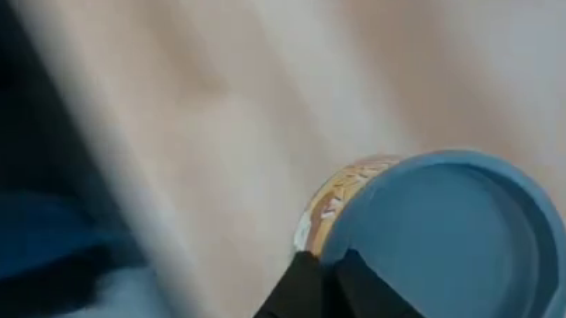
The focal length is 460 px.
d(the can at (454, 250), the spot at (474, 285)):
11 millimeters
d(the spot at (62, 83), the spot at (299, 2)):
145 millimeters
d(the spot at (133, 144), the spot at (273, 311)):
191 millimeters
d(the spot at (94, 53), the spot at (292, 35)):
114 millimeters
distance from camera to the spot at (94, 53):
246 millimeters
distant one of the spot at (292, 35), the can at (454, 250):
the spot at (292, 35)
